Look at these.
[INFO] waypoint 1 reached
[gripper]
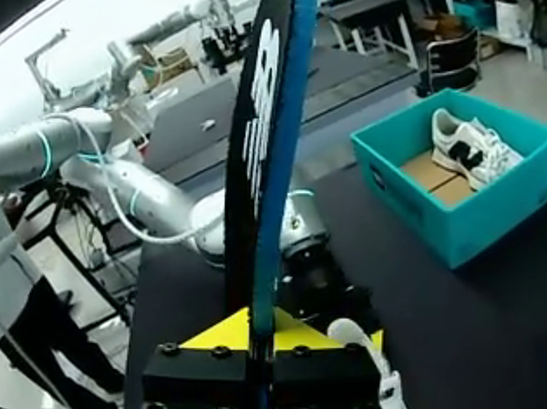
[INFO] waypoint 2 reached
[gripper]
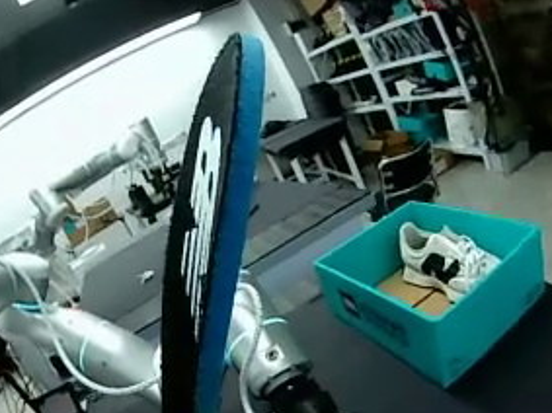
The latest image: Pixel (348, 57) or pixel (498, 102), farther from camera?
The more distant is pixel (348, 57).
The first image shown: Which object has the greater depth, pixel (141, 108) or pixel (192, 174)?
My answer is pixel (141, 108).
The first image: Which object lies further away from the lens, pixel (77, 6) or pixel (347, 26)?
Pixel (77, 6) is the more distant one.
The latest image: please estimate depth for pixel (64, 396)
Close to 1.7 m.
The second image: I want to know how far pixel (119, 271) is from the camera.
Maybe 2.1 m.
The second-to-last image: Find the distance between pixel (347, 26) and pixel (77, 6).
They're about 3.4 m apart.
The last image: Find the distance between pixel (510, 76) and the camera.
That's 3.0 m.
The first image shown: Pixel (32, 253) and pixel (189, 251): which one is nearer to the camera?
Should be pixel (189, 251).
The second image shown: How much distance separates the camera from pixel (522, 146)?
I'd estimate 3.0 m.
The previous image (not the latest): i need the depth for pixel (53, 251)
Approximately 3.4 m.
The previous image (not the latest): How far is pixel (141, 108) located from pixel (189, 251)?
The distance is about 3.8 m.
